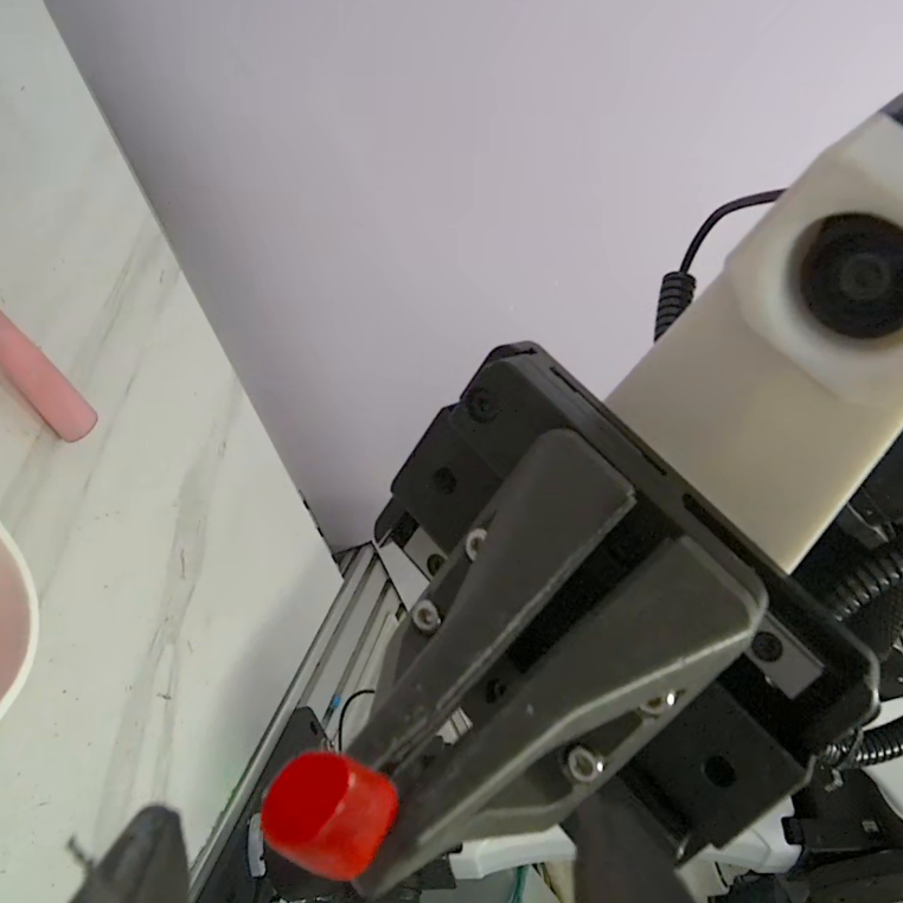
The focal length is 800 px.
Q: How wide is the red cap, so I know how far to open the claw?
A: 16 mm
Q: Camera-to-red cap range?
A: 100 mm
